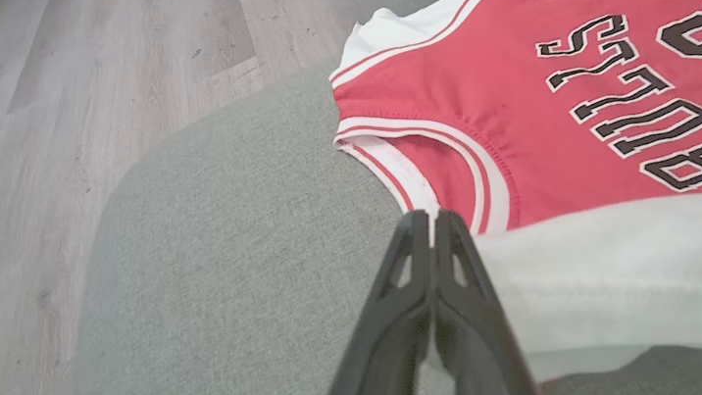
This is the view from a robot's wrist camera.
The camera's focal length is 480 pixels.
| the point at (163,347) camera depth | 29.7cm. |
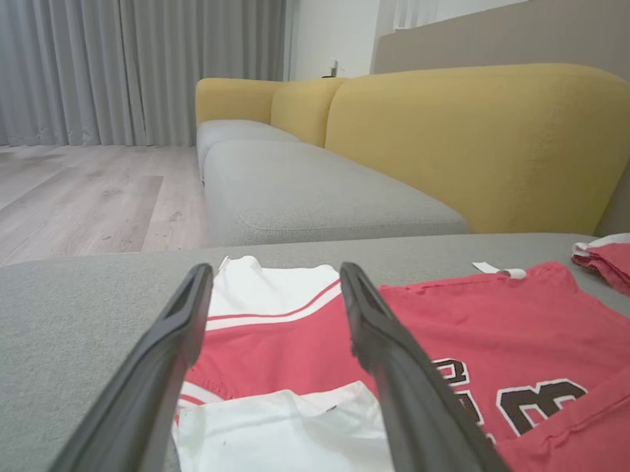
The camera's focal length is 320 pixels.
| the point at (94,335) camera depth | 23.9cm. |
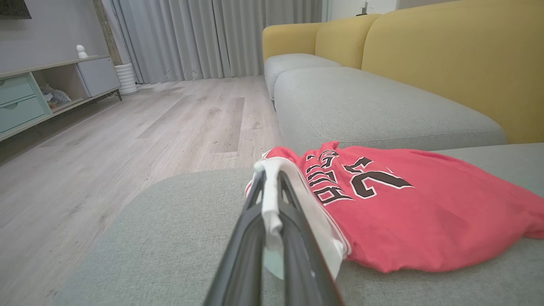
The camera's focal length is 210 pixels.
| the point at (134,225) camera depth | 27.1cm. |
